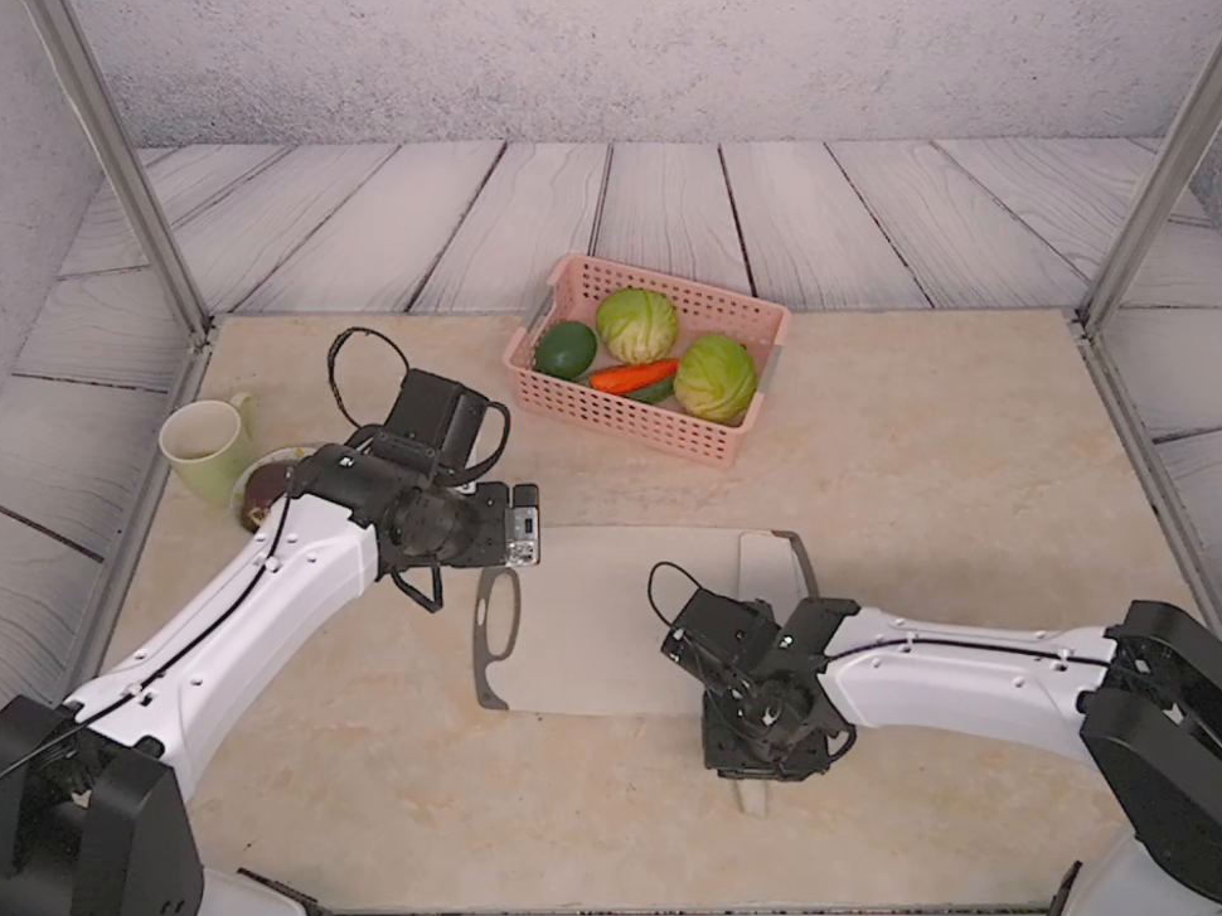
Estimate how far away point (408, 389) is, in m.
0.669
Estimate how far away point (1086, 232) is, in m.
1.179
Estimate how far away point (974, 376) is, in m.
1.178
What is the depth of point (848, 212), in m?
1.147
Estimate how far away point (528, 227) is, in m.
1.165
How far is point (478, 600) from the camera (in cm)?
97.1
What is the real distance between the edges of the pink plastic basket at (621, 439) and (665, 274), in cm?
23.0
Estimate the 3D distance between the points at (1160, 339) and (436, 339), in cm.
89.3
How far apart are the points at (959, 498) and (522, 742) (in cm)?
54.5
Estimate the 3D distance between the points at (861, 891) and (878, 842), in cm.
4.3
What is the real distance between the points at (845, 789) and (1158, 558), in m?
0.445
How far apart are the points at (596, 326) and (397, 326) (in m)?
0.272
